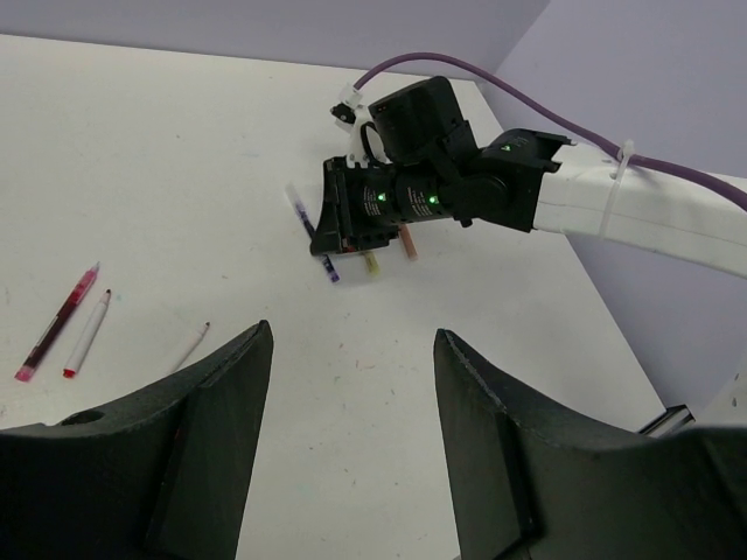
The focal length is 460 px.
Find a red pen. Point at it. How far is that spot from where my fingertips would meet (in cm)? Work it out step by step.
Where the fingertips would meet: at (353, 337), depth ≈ 14.9 cm
Red pen: at (56, 323), depth ≈ 39.9 cm
Ahead = object depth - fingertip depth = 39.9 - 14.9 = 25.0 cm
Right of the fingertips ≈ -27.2 cm
Down from the fingertips ≈ 1.8 cm
Straight-line distance = √(ahead² + right² + down²) = √(25.0² + (-27.2)² + 1.8²) = 37.0 cm
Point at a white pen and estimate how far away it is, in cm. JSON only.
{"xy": [88, 333], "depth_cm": 40.6}
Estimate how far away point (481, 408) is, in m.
0.089
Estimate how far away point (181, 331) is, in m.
0.449
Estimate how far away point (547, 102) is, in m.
0.851
